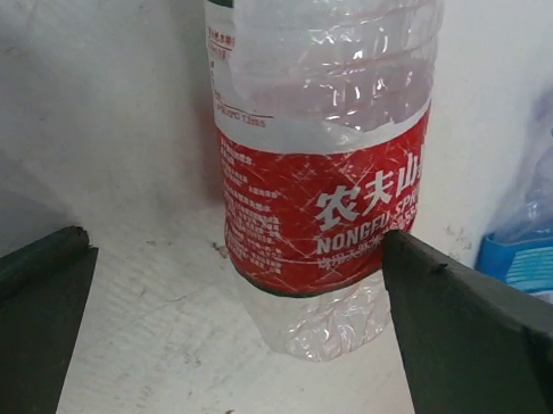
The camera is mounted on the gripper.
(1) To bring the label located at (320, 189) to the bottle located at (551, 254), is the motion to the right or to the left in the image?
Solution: right
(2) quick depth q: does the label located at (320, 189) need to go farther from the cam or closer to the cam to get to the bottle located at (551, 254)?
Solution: farther
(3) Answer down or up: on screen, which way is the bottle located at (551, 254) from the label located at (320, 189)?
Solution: down
